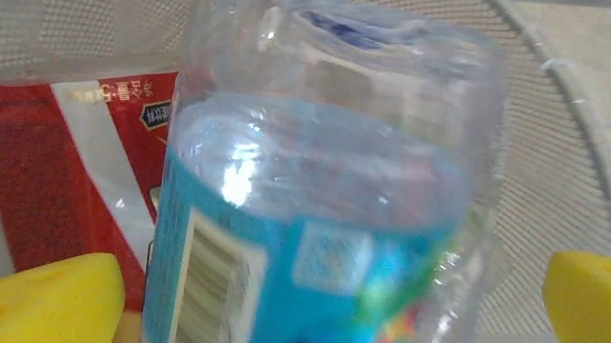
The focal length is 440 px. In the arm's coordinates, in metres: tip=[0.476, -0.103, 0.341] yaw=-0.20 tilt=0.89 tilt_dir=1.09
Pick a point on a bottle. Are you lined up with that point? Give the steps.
Bottle: pixel (297, 278)
Where the gripper would land if lowered straight down: (208, 287)
Error right in the picture ≈ -0.011 m (measured parallel to the ground, though from here the point appears right of the landing spot)
Error up in the picture ≈ 0.000 m
Picture right, in the arm's axes = (cos(yaw), sin(yaw)) = (cos(-0.20), sin(-0.20)) = (0.980, -0.199)
Picture up, in the arm's axes = (-sin(yaw), cos(yaw)) = (0.199, 0.980)
Move = error right × picture right + error up × picture up = -0.011 × (0.980, -0.199) + 0.000 × (0.199, 0.980) = (-0.011, 0.002) m
New position = tip + move = (0.476, -0.103) + (-0.011, 0.002) = (0.465, -0.101) m
Length of the move = √((-0.011)² + 0.002²) = 0.011 m
Lined up (within 0.02 m)? 0.011 < 0.02, so yes
